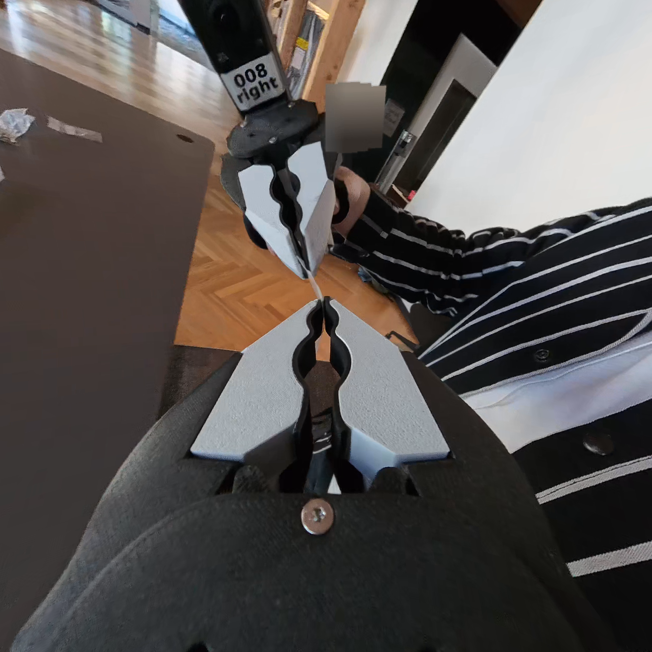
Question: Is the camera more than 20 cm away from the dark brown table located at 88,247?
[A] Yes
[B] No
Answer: A

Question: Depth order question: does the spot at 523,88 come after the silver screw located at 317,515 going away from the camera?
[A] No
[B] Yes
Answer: B

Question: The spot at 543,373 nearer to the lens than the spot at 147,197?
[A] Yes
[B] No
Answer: A

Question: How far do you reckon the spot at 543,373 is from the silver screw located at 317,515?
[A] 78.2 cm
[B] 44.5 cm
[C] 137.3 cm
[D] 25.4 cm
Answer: D

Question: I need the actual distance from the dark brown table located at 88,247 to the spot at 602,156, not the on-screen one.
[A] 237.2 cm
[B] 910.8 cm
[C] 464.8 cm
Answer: A

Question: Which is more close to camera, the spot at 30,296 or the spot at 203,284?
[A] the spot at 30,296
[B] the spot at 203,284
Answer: A

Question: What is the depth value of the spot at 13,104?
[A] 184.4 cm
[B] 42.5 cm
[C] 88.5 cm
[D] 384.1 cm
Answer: B

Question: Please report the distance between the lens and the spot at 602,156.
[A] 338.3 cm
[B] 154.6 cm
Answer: B

